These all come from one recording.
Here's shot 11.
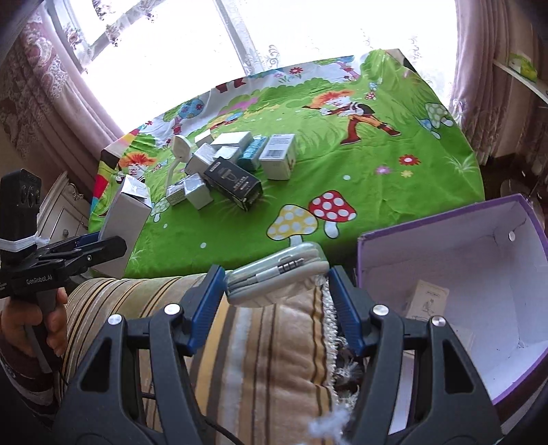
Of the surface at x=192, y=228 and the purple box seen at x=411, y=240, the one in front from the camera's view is the purple box seen at x=411, y=240.
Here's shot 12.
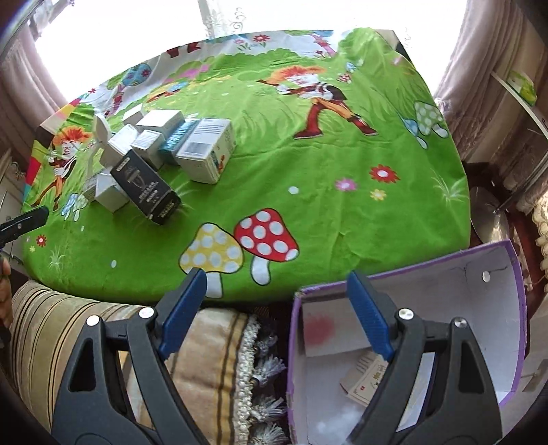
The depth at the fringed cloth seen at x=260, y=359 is 153 mm.
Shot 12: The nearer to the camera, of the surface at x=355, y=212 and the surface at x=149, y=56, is the surface at x=355, y=212.
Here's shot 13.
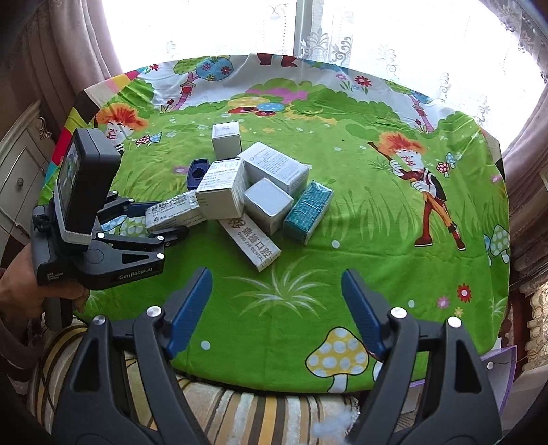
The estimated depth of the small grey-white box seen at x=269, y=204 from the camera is 211 mm.
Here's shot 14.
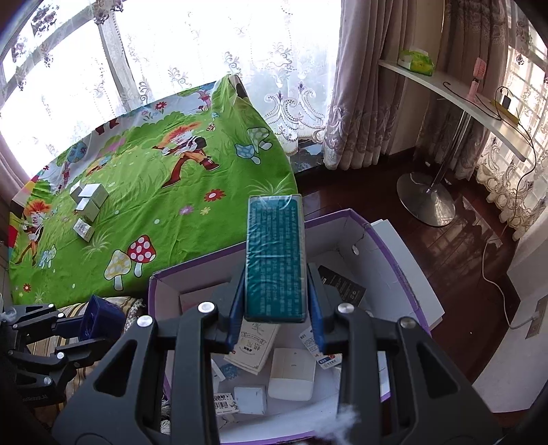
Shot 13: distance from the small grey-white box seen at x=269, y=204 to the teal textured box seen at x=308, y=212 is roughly 43 mm
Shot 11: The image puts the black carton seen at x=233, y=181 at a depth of 282 mm.
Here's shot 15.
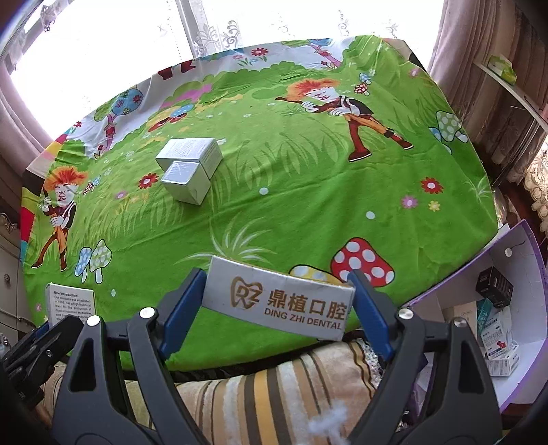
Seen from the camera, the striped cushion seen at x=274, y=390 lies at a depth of 114 mm.
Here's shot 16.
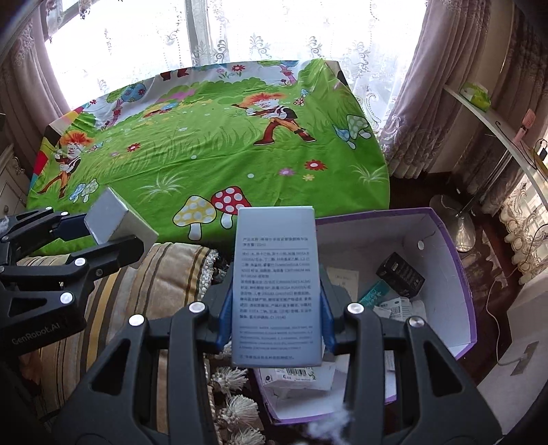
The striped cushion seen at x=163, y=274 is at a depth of 184 mm.
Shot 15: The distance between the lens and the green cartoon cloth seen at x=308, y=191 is 231 mm.
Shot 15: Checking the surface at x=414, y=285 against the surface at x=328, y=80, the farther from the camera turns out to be the surface at x=328, y=80.
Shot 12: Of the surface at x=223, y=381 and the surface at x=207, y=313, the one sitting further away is the surface at x=207, y=313.
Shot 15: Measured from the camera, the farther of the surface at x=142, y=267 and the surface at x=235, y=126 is the surface at x=235, y=126.
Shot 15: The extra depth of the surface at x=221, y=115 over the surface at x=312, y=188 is 106 mm.
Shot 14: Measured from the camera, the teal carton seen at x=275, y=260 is 102 mm away.
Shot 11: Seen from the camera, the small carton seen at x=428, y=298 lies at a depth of 199 mm.
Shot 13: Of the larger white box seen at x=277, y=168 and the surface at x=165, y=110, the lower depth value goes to the larger white box seen at x=277, y=168.
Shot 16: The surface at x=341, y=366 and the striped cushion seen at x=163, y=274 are 264 mm apart.
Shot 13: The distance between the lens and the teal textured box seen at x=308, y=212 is 221 mm.
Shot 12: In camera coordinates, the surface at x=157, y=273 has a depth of 181 mm.
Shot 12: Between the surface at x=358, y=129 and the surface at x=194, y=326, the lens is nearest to the surface at x=194, y=326.
